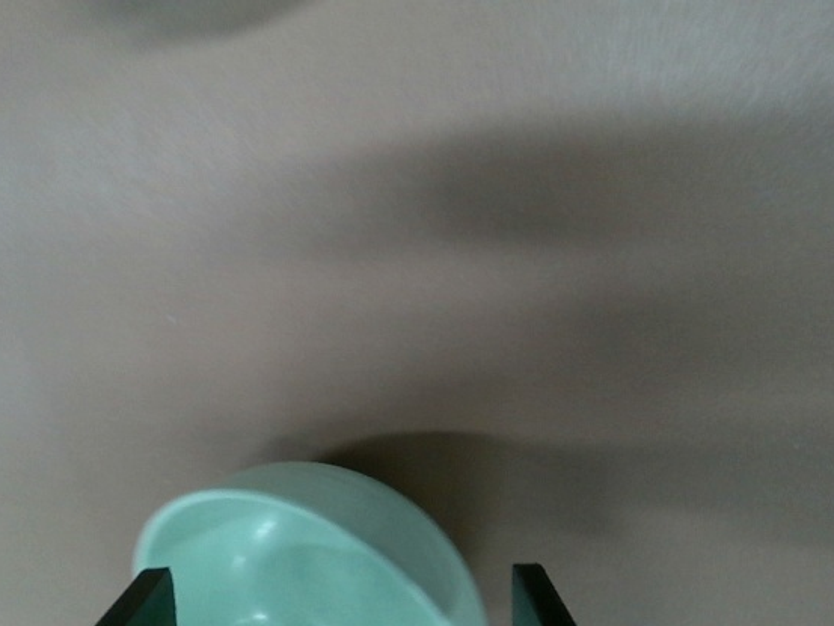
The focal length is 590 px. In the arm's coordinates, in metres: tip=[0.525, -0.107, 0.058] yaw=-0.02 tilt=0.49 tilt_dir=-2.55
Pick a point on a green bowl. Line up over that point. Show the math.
Green bowl: at (305, 604)
Going straight down, the gripper lands at: (415, 471)
Error right in the picture: about -0.048 m
Error up in the picture: about -0.076 m
Picture right, in the arm's axes = (cos(yaw), sin(yaw)) = (cos(-0.02), sin(-0.02)) = (1.000, -0.020)
Picture up, in the arm's axes = (-sin(yaw), cos(yaw)) = (0.020, 1.000)
Move = error right * picture right + error up * picture up = -0.048 * (1.000, -0.020) + (-0.076) * (0.020, 1.000) = (-0.050, -0.075) m
Goal = tip + move = (0.525, -0.107) + (-0.050, -0.075) = (0.475, -0.182) m
Distance to move = sqrt((-0.050)^2 + (-0.075)^2) = 0.090 m
Lined up to begin with (within 0.02 m)? 0.090 >= 0.02, so no
